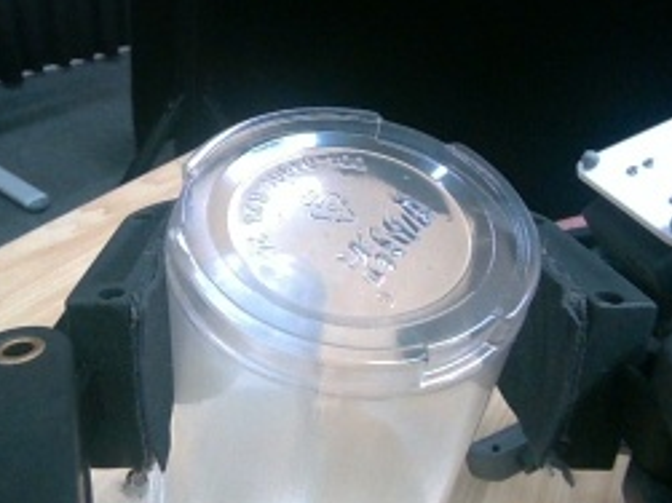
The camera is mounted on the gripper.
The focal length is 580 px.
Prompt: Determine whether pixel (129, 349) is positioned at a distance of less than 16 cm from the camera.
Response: yes

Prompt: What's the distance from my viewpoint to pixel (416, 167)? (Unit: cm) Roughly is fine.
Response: Somewhere near 10 cm.

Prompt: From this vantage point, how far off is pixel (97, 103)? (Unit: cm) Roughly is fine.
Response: It's roughly 212 cm from the lens.

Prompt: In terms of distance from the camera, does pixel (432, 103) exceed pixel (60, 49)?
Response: no

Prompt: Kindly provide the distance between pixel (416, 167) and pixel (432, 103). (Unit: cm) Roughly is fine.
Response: Roughly 104 cm.

